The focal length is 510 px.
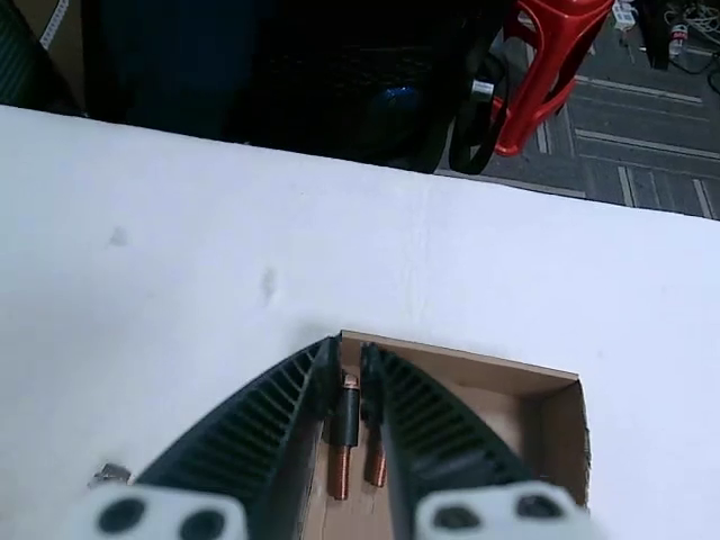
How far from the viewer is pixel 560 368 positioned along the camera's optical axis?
0.382 metres

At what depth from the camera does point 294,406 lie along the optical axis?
4.13 inches

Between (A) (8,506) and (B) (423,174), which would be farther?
(B) (423,174)

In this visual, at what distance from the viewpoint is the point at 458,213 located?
432mm

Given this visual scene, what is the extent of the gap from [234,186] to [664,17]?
1840 mm

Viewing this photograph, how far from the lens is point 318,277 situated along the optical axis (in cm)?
38.4

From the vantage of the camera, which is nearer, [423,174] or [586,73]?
[423,174]

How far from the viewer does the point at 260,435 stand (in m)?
0.096

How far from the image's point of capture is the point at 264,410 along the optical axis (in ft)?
0.336

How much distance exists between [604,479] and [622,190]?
1.219 meters

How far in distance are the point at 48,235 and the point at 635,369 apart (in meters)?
0.450

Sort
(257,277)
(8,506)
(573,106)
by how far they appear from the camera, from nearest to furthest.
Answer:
(8,506) < (257,277) < (573,106)

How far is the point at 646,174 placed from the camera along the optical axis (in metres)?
1.429

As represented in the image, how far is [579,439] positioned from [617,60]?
1647mm

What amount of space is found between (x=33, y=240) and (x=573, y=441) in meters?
0.392

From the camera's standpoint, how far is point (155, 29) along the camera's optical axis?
0.473m

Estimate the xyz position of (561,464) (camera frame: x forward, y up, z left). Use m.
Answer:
(0.323, -0.123, -0.122)

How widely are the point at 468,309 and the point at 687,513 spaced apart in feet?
0.686

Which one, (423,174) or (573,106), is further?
(573,106)

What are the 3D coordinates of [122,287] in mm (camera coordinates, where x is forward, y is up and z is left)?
(358, -12, 173)

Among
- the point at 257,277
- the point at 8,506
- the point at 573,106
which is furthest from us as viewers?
the point at 573,106

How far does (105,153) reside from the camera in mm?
405

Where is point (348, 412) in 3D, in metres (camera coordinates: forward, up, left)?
(0.321, -0.090, 0.013)
